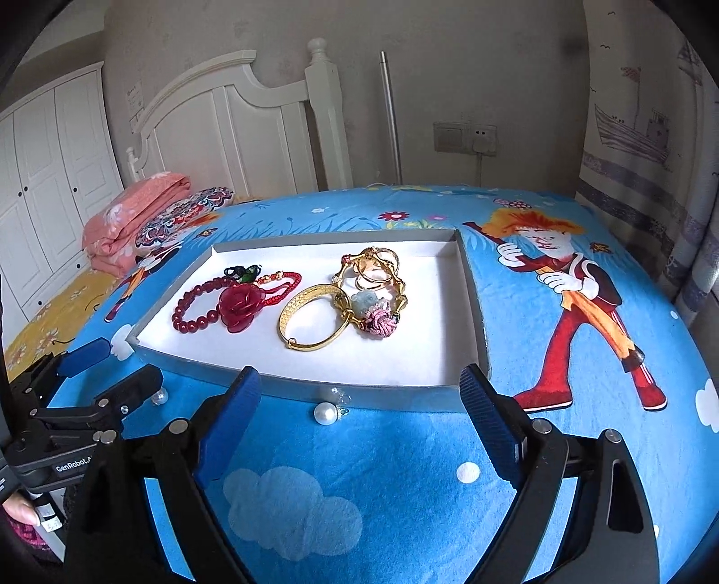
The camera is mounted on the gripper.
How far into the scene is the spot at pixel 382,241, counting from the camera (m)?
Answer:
~0.270 m.
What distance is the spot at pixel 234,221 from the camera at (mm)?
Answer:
~440 mm.
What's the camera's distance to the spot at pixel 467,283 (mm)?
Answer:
~204 mm.
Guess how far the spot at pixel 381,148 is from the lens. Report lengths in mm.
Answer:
~737 mm.
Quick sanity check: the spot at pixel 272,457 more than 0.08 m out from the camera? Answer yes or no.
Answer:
Yes.
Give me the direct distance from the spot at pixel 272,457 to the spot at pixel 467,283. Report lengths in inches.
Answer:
~7.2 in.
